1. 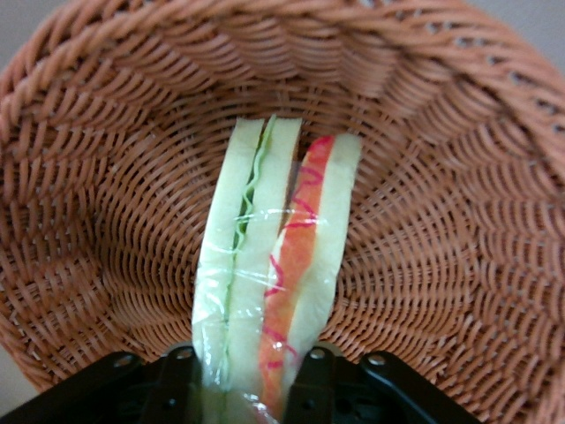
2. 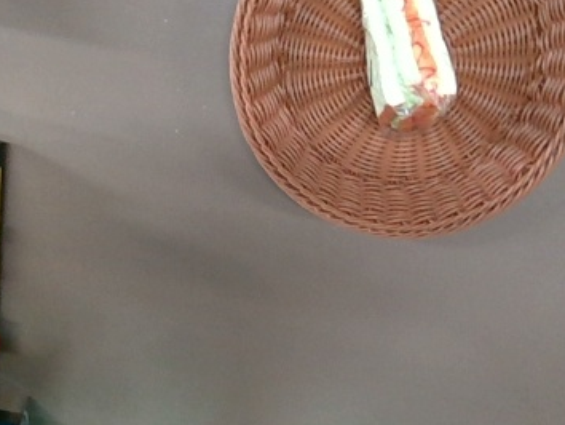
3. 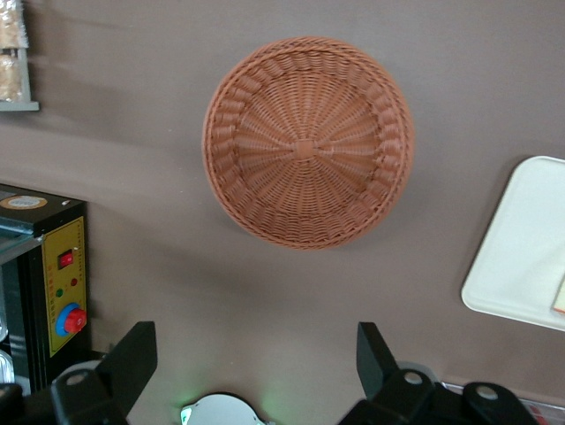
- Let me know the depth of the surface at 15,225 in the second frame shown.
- About 64.9cm
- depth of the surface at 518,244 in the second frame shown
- About 59.5cm
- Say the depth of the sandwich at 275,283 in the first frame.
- About 11.9cm
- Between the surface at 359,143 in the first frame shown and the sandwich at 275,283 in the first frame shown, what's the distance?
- About 7.0cm
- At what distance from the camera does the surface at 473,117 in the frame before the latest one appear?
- About 55.7cm
